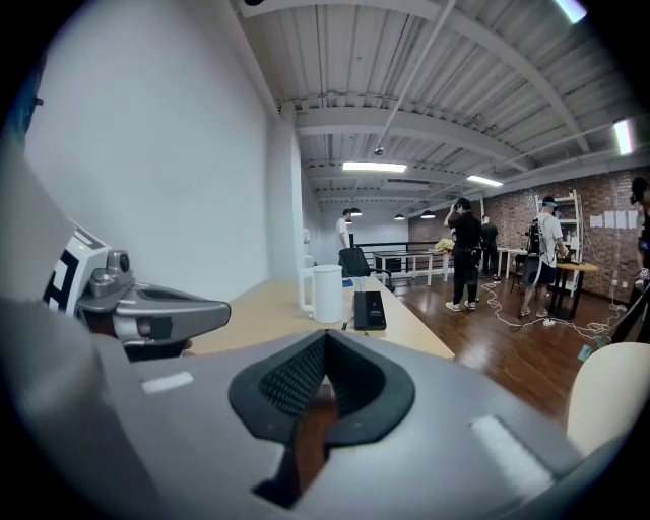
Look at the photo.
foreground pick, the spot at 406,139 vs the telephone at 367,310 = the telephone at 367,310
larger camera distance the spot at 356,233 or the spot at 303,247 = the spot at 356,233
d(the telephone at 367,310, the spot at 406,139) = 3.25 metres
the spot at 403,192 distance from lens = 4.60 metres
the spot at 456,327 depth from viewpoint = 1.43 metres
range to the spot at 270,178 = 1.52 metres
the spot at 284,239 distance from lens = 1.59 metres
